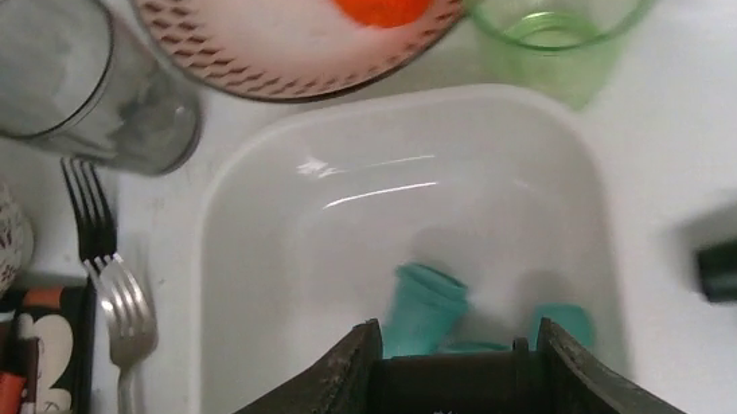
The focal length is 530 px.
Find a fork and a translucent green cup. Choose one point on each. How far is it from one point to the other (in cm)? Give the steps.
Fork: at (132, 334), depth ≈ 27.0 cm
Translucent green cup: at (554, 3), depth ≈ 25.5 cm
Gap across the image ≈ 27.0 cm
Depth gap = 27.0 - 25.5 = 1.5 cm
Distance = sqrt(gap across the image^2 + depth gap^2) = sqrt(27.0^2 + 1.5^2) = 27.0 cm
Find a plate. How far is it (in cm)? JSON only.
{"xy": [249, 27], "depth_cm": 28.3}
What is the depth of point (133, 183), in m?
0.288
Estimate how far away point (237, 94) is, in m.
0.241
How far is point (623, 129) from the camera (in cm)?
24.6
